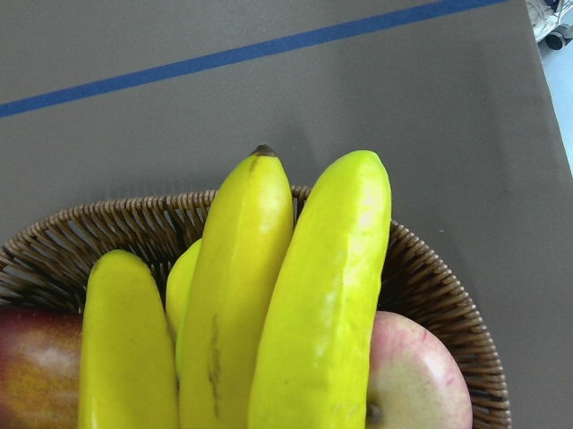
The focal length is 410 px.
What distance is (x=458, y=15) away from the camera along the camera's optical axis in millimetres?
259

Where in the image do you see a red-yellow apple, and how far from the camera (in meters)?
[412,374], 0.165 meters

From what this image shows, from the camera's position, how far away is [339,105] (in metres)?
0.265

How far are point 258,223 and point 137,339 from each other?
0.260 ft

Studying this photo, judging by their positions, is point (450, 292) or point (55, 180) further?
point (55, 180)

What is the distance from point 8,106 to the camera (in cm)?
30.5

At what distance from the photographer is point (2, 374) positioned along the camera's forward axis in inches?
8.19

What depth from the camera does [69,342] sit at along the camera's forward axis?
21.4cm

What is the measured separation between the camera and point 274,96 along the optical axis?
272mm

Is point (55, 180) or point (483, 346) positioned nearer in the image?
point (483, 346)

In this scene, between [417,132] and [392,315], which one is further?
[417,132]

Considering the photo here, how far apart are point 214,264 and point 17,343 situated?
13.0 centimetres

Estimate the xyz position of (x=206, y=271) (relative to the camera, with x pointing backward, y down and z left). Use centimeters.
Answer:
(-16.6, 2.3, 3.2)

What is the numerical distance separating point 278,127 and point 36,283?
0.182 m

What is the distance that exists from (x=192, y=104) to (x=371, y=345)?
7.75 inches

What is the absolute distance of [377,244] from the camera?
16.0 cm

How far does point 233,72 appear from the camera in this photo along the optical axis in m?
0.279

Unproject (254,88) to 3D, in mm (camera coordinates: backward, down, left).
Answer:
(-275, -83, 21)
